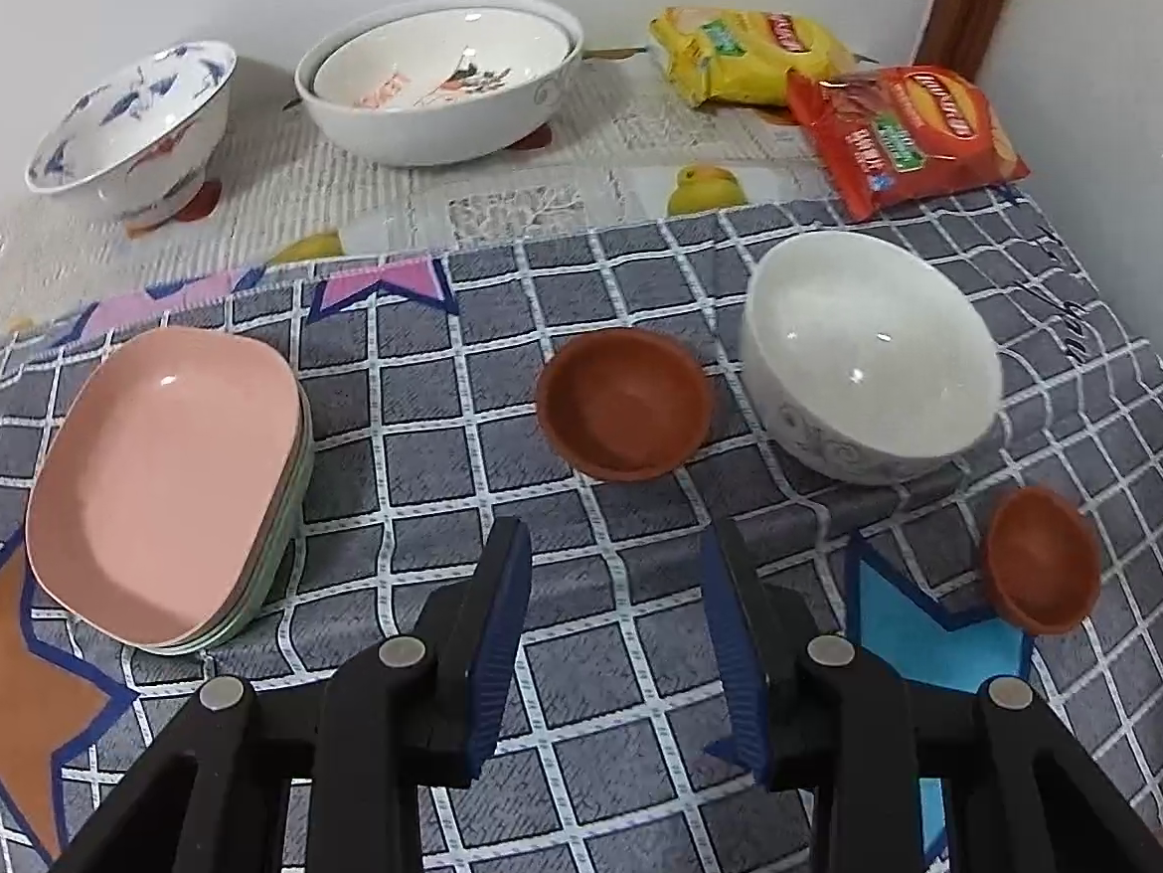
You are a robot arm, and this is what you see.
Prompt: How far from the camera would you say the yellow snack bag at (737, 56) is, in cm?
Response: 40.4

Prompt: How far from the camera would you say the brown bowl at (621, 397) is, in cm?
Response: 26.9

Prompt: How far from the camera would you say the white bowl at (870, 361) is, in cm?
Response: 28.0

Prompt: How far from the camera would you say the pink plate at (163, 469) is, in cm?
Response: 22.6

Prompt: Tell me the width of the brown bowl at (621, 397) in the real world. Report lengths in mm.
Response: 72

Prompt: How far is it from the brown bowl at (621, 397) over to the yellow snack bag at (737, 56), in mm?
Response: 297

